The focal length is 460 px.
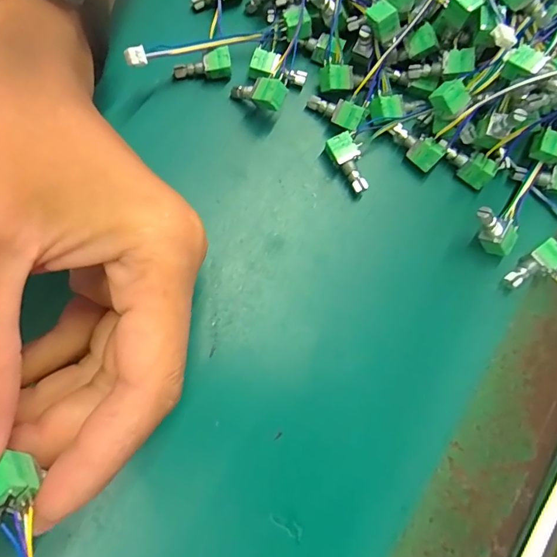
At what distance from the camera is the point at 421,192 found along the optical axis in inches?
8.84

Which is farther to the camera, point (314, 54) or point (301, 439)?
point (314, 54)

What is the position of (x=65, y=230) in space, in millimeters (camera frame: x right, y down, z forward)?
(-61, -14, 123)

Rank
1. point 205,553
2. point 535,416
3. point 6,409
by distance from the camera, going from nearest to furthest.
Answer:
point 6,409, point 205,553, point 535,416

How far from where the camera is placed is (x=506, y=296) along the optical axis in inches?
8.55

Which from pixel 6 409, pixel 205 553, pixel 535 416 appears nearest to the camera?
pixel 6 409

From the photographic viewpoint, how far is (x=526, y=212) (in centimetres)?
22.5

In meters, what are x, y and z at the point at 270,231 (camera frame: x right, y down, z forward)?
(-0.005, -0.022, 0.208)

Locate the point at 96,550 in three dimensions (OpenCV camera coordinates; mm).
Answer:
(-69, 100, 175)

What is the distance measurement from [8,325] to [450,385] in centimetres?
17.1

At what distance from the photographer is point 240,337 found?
197 mm

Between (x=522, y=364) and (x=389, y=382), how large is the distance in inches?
2.34

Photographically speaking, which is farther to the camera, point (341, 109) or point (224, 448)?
point (341, 109)

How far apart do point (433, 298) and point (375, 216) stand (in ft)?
0.146

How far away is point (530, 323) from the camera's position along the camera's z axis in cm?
21.7

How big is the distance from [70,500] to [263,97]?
0.551 feet

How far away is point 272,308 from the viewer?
201mm

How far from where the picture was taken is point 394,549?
0.628 feet

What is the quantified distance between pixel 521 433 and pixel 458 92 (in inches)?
5.71

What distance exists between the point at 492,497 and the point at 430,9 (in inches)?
8.37

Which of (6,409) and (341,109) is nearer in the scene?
(6,409)

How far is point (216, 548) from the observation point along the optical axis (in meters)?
0.183

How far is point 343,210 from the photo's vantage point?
217 mm
